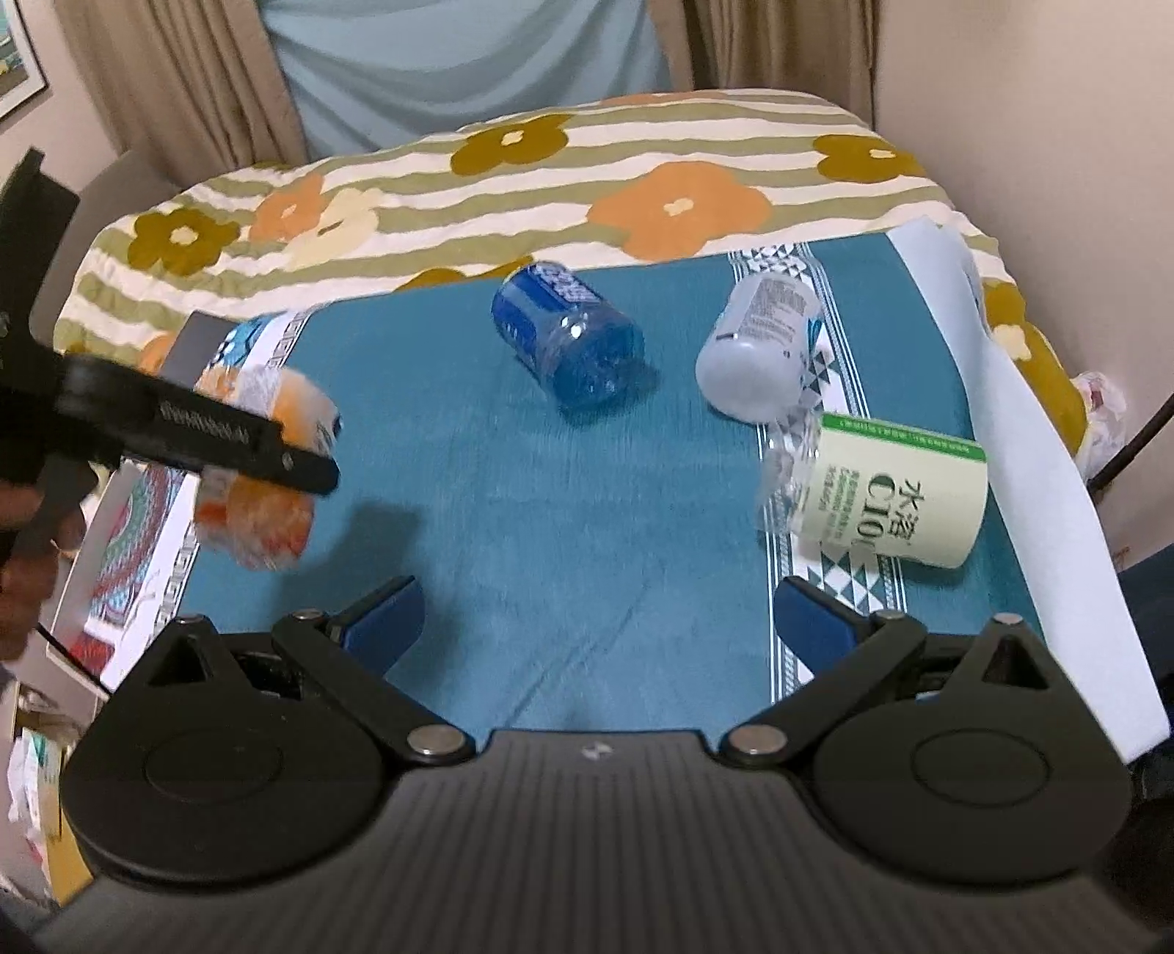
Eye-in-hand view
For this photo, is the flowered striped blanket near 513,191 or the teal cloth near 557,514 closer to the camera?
teal cloth

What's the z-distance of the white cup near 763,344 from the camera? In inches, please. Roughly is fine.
10

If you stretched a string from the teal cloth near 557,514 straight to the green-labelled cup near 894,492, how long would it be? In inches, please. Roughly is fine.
7

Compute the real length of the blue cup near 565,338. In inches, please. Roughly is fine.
4

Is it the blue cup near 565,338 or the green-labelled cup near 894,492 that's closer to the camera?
green-labelled cup

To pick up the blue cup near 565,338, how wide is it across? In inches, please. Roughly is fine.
2

